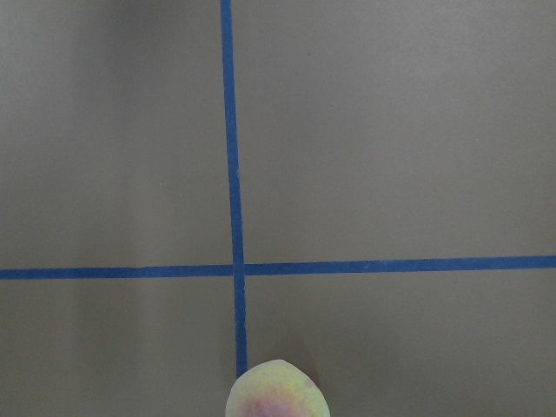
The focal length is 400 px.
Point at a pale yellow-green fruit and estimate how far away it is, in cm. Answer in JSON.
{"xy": [273, 390], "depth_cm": 28.0}
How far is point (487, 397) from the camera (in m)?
0.310
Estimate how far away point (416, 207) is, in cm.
32.9
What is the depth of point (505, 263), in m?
0.315
